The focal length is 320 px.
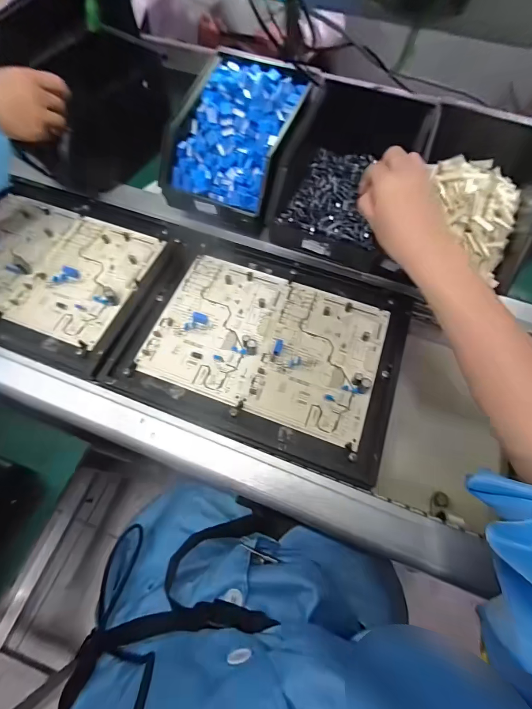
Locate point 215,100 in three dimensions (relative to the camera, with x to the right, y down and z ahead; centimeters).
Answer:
(-7.1, -35.7, 45.2)

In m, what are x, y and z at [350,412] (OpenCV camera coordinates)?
(0.100, 0.069, 0.380)

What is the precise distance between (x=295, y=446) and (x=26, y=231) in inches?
20.41

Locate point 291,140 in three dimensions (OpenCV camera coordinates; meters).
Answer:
(0.031, -0.262, 0.394)

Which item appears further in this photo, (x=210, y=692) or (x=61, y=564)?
(x=61, y=564)

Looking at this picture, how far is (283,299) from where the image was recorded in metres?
0.449

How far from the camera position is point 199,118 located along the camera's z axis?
1.482ft

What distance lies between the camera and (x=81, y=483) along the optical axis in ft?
3.112

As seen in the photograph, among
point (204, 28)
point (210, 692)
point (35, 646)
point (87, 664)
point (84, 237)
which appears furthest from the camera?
point (204, 28)

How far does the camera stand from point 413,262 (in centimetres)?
29.5

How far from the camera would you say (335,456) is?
14.05 inches

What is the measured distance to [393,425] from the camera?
1.565 ft

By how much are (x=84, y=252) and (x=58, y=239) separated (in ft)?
0.168

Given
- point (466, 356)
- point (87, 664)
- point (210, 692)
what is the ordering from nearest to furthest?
point (210, 692)
point (466, 356)
point (87, 664)

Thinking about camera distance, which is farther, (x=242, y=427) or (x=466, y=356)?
(x=242, y=427)

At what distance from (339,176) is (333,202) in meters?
0.051

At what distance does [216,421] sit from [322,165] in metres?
0.416

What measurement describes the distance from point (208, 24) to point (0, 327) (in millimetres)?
1456

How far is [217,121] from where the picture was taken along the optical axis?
1.482ft

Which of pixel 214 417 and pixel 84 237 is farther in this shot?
pixel 84 237

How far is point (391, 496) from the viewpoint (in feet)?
1.516

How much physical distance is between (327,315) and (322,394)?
113 mm

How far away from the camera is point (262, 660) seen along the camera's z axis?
0.248 m
